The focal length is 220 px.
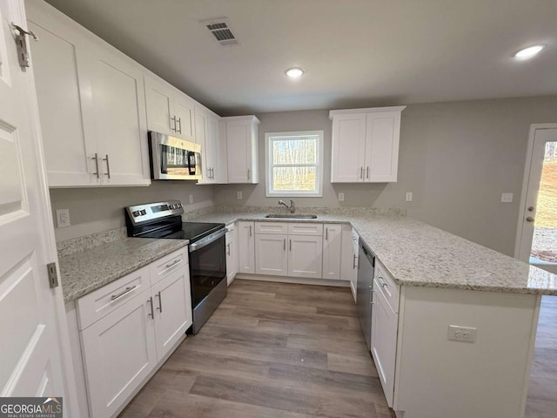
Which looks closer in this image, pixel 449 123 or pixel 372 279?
pixel 372 279

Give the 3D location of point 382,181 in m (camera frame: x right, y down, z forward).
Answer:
(1.39, -0.37, 2.99)

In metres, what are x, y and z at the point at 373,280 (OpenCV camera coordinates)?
(0.70, 0.53, 1.64)

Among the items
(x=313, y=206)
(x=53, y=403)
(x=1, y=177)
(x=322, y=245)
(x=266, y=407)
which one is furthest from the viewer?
(x=313, y=206)

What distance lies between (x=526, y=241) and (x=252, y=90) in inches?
160

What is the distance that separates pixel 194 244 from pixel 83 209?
32.7 inches

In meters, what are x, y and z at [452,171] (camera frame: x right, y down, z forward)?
(2.39, -0.52, 3.07)

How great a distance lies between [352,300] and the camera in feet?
8.75

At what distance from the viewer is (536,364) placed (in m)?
1.73

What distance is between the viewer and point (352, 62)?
2.02m

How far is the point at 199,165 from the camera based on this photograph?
8.33 ft

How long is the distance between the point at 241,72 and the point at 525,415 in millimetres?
3314

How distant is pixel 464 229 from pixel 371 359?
2474 mm

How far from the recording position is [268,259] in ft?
10.1

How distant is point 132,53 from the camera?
1872 millimetres

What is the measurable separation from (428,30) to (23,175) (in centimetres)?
236

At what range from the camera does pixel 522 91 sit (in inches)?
104

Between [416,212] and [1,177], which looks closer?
[1,177]

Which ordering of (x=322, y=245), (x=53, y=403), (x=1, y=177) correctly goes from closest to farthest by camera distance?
(x=1, y=177)
(x=53, y=403)
(x=322, y=245)

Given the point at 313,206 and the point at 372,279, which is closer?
the point at 372,279

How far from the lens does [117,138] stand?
1.57m

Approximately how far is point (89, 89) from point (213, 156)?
1.69m

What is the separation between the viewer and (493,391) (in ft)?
3.75
